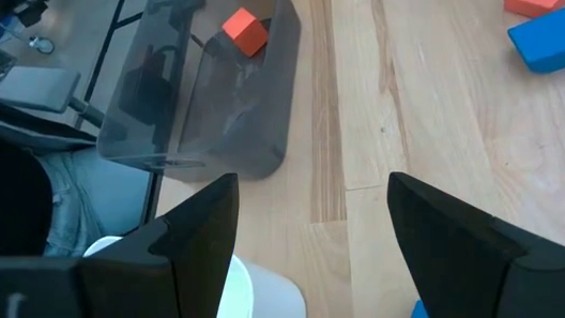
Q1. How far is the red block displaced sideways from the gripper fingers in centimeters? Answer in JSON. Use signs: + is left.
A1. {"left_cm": 4.0}

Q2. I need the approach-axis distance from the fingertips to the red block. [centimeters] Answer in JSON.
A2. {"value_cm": 24.4}

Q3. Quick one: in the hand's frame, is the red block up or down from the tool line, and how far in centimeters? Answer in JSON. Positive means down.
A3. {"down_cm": -2.6}

